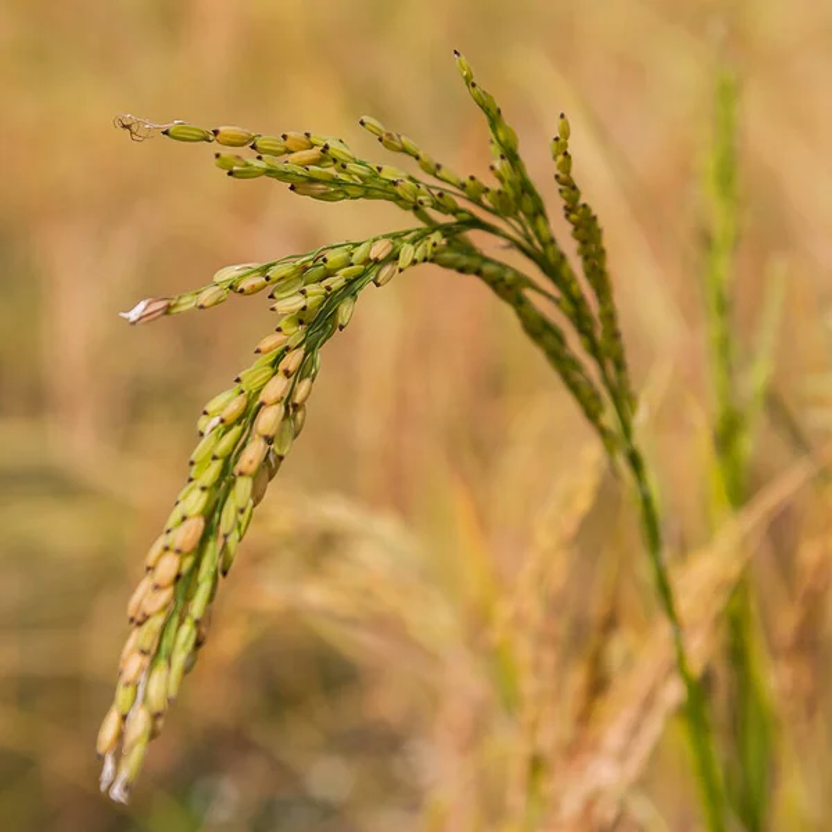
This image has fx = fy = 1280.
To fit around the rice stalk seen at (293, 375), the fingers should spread 116 mm.
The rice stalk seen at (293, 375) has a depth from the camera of 162 mm.
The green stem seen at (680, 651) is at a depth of 230 mm.
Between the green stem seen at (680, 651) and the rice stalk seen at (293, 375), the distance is 104 mm.
